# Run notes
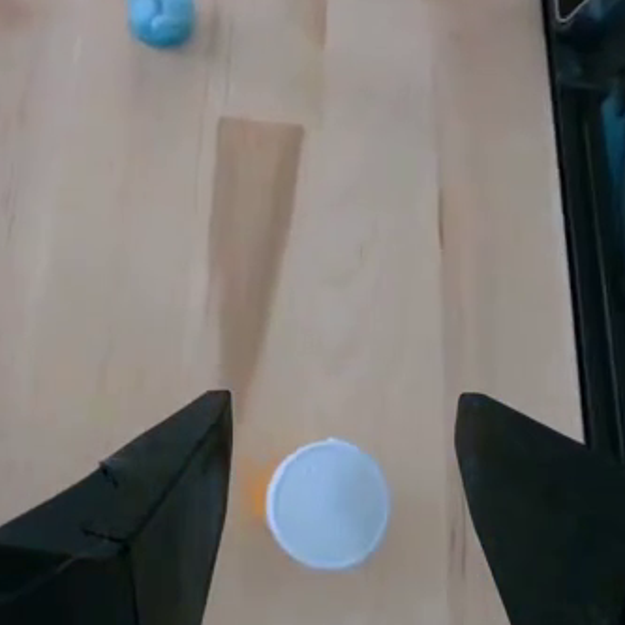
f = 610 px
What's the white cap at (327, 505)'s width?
About 3 cm
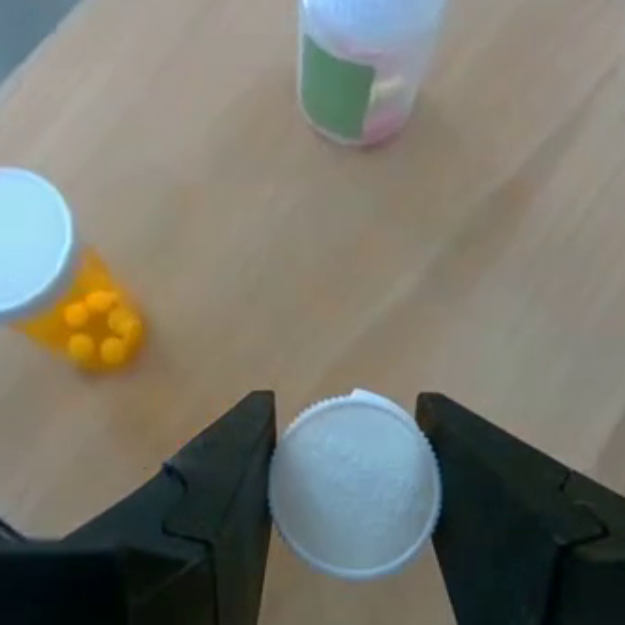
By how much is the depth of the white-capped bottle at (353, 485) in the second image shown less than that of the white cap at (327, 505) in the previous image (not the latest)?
4 cm
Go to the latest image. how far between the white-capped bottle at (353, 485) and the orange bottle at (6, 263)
About 6 cm
